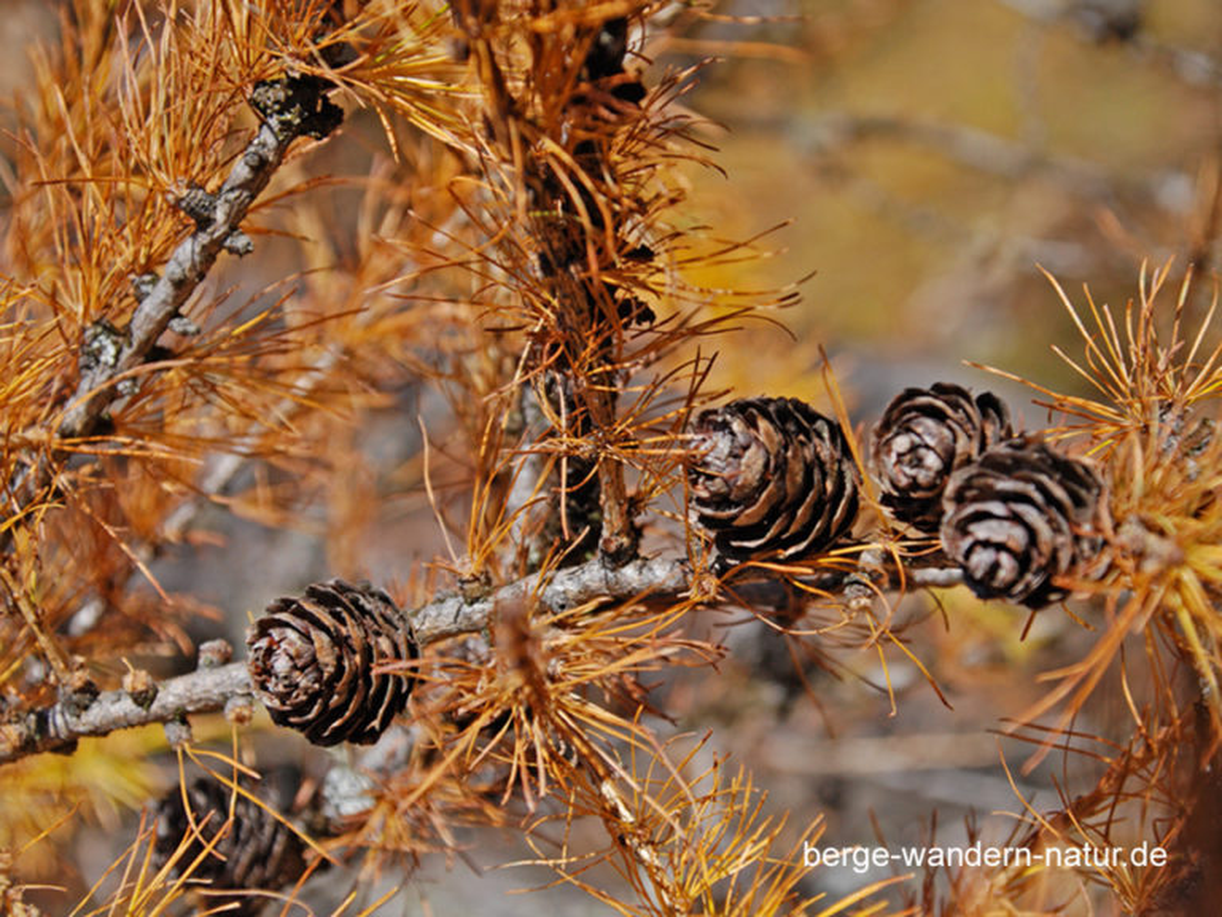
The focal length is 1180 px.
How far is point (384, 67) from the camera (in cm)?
17.6
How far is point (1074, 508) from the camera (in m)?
0.151
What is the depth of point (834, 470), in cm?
17.1
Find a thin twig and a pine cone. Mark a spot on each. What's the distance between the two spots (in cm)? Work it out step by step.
Thin twig: pixel (191, 257), depth ~ 18.6 cm
Pine cone: pixel (331, 663), depth ~ 17.6 cm
Gap across the image ~ 6.7 cm
Depth gap = 18.6 - 17.6 = 1.0 cm
Total distance = sqrt(gap across the image**2 + depth gap**2) = sqrt(6.7**2 + 1.0**2) = 6.8 cm
